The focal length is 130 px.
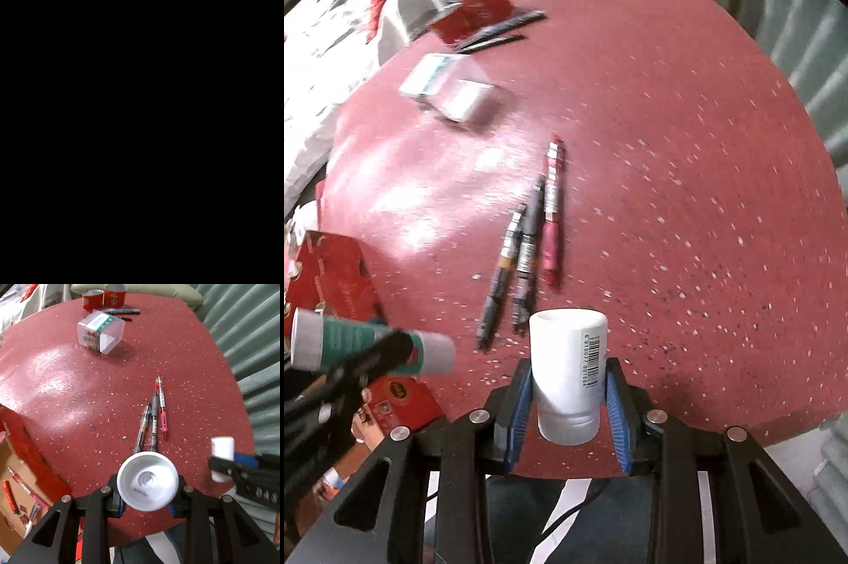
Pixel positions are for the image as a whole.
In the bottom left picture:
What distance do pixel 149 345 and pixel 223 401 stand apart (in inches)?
10.50

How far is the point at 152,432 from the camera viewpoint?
0.27 m

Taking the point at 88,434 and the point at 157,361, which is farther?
the point at 157,361

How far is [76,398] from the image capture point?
0.24m

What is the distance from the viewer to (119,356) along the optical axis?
0.930 feet

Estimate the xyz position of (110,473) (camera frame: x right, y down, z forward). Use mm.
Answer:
(-57, 94, 236)

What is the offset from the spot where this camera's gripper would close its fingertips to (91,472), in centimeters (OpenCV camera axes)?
(-9.9, 4.9, 10.0)

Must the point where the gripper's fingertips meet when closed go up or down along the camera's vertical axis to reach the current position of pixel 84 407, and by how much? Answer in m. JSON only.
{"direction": "up", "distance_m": 0.076}

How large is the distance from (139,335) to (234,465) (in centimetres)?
36.6

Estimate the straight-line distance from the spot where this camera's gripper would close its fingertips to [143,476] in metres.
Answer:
0.05

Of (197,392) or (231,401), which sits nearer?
(197,392)

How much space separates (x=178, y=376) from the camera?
31.1cm

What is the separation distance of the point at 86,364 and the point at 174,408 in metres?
0.23

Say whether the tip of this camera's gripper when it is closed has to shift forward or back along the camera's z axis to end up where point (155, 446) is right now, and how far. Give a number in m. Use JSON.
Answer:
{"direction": "forward", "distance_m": 0.134}

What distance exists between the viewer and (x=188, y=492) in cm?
7.2

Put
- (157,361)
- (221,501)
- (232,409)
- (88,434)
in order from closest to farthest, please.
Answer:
(221,501) < (88,434) < (157,361) < (232,409)

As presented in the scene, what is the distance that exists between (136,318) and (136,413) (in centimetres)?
32.3

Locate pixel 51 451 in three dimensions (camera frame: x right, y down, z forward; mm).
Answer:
(-176, 51, 215)

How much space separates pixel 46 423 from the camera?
0.727 ft

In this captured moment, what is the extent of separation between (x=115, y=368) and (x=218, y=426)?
300 mm

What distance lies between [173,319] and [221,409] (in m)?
0.36

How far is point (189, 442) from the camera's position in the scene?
11.28 inches

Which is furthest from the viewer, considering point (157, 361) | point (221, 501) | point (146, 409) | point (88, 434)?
point (157, 361)

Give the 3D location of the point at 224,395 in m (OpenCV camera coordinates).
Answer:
(0.262, -0.092, 0.346)

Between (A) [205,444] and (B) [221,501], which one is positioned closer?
(B) [221,501]

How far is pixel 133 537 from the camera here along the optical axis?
217 mm

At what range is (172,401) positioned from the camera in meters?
0.29
